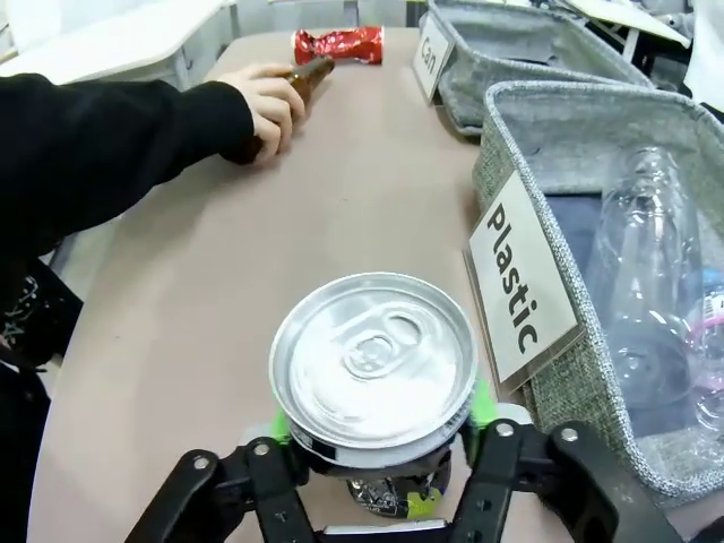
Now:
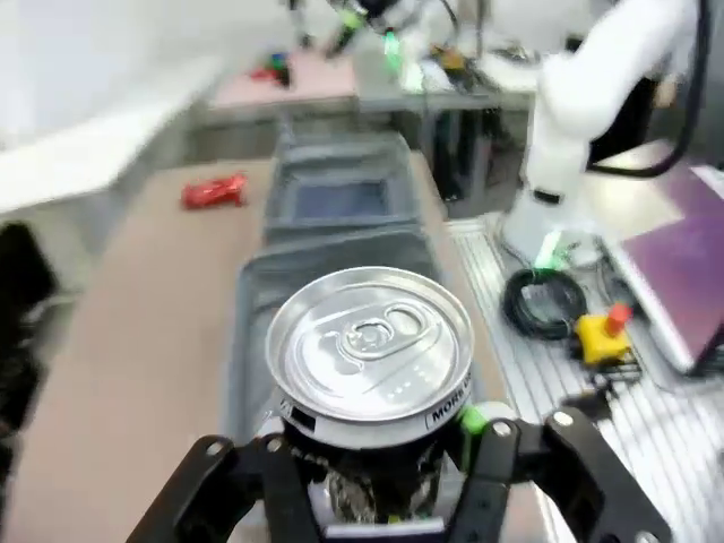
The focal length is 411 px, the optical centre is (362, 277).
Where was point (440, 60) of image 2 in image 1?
out of view
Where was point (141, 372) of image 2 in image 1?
[283, 267]
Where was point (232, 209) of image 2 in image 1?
[368, 69]
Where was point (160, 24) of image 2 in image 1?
out of view
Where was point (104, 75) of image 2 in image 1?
out of view
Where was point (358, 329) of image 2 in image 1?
moved
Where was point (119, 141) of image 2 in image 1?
[175, 19]
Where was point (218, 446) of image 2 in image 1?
on the gripper
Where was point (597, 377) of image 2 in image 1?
out of view
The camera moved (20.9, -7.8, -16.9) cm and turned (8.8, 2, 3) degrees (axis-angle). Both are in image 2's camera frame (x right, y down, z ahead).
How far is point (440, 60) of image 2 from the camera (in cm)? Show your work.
Same point in image 1: out of view, so can't triangulate
Depth by eye ≈ 180.0 cm
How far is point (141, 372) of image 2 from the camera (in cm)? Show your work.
Same point in image 1: (283, 267)
Lens distortion: too large to triangulate
Depth by eye ≈ 45.2 cm
